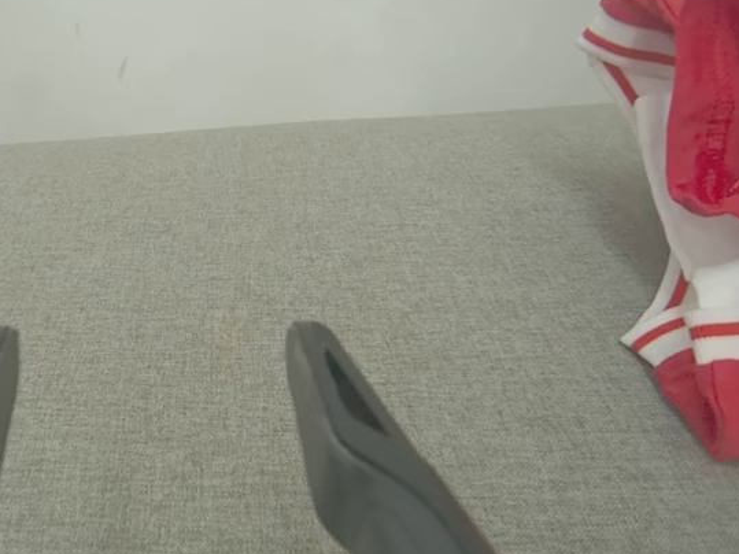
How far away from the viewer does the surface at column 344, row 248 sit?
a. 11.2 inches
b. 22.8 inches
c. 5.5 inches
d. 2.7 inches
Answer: a. 11.2 inches
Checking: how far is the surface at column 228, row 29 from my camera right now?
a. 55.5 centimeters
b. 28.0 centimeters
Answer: a. 55.5 centimeters
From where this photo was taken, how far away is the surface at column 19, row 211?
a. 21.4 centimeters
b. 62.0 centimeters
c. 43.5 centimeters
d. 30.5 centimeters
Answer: d. 30.5 centimeters
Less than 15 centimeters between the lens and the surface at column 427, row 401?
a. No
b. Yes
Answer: a. No
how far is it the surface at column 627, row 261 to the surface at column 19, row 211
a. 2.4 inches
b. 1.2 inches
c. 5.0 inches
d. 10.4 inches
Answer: d. 10.4 inches
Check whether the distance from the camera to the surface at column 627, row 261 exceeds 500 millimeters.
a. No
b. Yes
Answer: a. No
